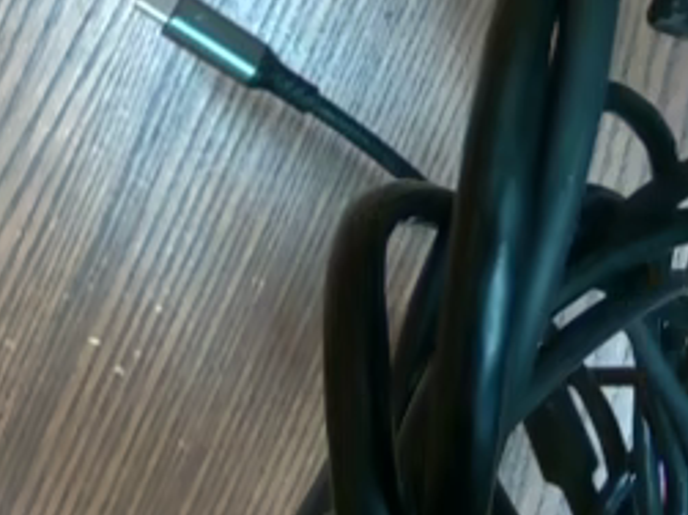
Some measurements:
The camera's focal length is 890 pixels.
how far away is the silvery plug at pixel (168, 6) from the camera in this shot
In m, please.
0.252

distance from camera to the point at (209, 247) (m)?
0.257

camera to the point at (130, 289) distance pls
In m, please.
0.258

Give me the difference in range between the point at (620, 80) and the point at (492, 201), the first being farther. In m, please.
0.179

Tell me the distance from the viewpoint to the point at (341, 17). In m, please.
0.253

